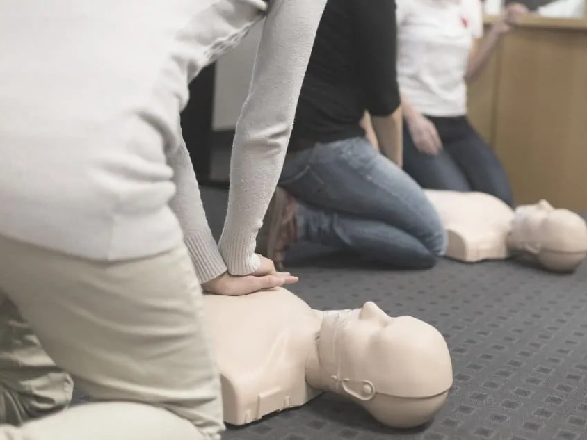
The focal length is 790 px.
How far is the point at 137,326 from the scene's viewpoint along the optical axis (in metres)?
0.64

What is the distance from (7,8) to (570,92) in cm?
199

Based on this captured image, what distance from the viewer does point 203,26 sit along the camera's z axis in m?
0.71

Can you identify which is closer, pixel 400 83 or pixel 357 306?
pixel 357 306

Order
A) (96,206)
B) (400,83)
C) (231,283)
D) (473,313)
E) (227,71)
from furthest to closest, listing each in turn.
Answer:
(227,71)
(400,83)
(473,313)
(231,283)
(96,206)

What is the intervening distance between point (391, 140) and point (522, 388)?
0.77m

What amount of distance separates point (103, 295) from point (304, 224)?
42.7 inches

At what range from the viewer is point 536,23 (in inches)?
92.8

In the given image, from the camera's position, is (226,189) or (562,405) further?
(226,189)

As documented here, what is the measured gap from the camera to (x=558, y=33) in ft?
7.71

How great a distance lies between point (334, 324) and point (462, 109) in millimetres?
1324

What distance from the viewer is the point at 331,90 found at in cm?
161

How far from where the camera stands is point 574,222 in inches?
66.0

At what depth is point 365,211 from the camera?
1.70 m

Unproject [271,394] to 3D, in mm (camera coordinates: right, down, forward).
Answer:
(-28, 220, 996)

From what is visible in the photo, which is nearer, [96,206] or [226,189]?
[96,206]

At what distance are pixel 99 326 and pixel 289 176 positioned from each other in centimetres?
104

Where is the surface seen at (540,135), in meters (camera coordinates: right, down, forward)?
(0.76, -0.26, 2.42)

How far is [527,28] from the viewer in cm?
240

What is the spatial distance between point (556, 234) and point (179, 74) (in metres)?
1.22

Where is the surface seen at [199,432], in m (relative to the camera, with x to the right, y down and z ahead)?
(-0.08, 0.18, 0.69)

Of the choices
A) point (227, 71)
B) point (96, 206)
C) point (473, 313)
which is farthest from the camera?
point (227, 71)

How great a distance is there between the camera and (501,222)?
6.10ft
